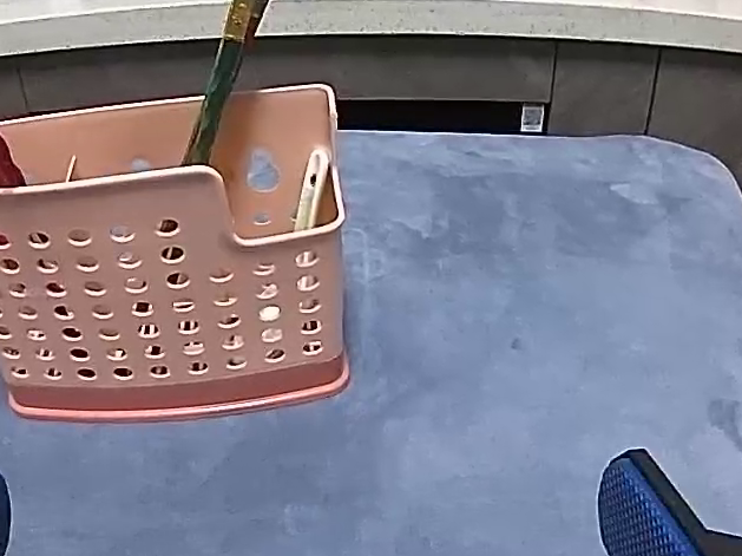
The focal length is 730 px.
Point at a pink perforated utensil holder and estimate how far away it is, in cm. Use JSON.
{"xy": [148, 286], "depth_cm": 31.5}
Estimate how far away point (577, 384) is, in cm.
36.8
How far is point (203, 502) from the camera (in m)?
0.329
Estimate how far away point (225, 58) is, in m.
0.309
